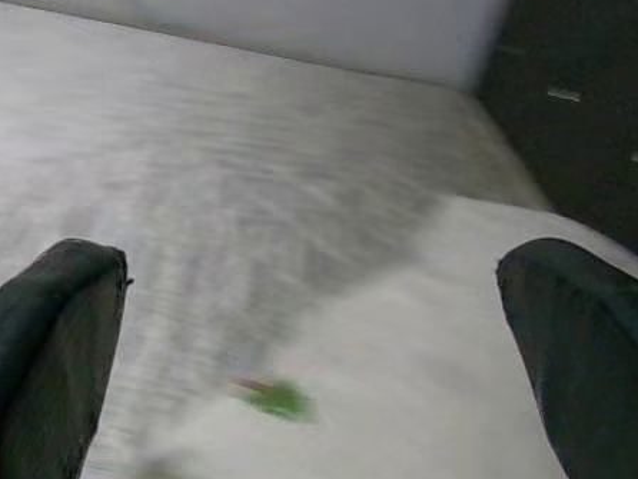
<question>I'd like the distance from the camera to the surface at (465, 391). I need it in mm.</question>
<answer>The surface at (465, 391) sits about 396 mm away.</answer>
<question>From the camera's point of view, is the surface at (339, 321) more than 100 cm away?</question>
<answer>no</answer>
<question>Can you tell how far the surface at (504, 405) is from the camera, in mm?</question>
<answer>That's 392 mm.</answer>
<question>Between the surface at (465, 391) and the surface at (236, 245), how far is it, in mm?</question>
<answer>Looks like 392 mm.</answer>
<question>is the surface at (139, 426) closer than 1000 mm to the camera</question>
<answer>yes</answer>
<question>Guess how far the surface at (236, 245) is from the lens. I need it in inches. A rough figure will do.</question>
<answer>28 in or so.</answer>
